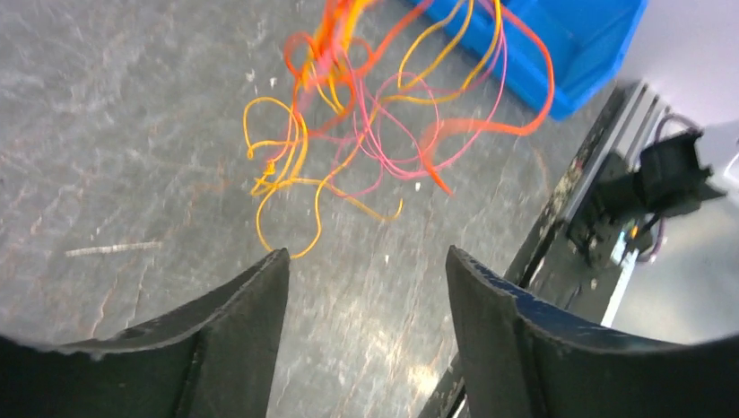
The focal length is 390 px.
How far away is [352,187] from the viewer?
430 mm

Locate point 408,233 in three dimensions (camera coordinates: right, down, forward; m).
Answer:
(0.044, 0.028, 0.437)

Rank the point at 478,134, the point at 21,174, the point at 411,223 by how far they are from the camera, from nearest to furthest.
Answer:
the point at 21,174 → the point at 411,223 → the point at 478,134

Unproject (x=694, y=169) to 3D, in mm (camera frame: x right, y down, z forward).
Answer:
(368, -44, 429)

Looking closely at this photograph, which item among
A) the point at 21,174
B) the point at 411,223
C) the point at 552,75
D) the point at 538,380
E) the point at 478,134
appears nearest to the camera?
the point at 538,380

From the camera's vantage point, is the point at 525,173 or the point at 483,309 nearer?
the point at 483,309

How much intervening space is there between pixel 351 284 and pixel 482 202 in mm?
207

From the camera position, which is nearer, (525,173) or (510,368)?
(510,368)

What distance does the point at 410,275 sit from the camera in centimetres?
42.2

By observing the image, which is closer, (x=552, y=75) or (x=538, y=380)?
(x=538, y=380)

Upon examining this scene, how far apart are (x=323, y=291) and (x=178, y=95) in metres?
0.246

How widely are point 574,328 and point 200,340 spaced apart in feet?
0.236

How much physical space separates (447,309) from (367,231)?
0.123 m

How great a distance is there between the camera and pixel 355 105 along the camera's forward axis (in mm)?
464

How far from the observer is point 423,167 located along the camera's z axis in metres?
0.473

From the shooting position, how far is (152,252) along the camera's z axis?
340 millimetres

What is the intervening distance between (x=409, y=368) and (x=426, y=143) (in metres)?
0.264

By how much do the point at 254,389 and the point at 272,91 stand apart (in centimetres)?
37.9

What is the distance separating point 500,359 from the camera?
88 mm

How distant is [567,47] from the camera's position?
65.2cm

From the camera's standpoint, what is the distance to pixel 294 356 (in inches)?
14.02

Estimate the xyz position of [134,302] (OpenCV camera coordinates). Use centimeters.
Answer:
(-19.7, 7.9, 32.4)

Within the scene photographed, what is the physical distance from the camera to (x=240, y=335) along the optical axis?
93 millimetres
